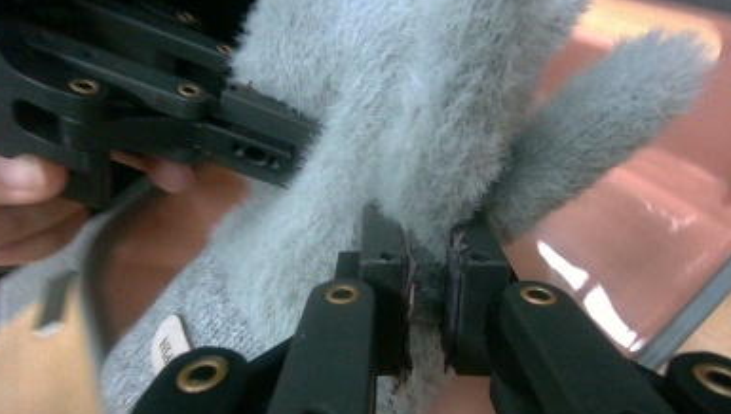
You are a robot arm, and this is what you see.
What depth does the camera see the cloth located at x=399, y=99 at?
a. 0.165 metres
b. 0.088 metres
b
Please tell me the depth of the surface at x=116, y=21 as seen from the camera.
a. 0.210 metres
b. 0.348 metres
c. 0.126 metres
c
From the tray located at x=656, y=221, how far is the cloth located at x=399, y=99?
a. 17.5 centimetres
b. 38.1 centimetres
a
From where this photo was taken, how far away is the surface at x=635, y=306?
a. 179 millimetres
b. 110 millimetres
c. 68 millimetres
a
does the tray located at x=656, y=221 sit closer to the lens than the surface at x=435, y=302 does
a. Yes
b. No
b
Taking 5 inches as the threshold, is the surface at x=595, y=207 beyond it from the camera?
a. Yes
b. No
a
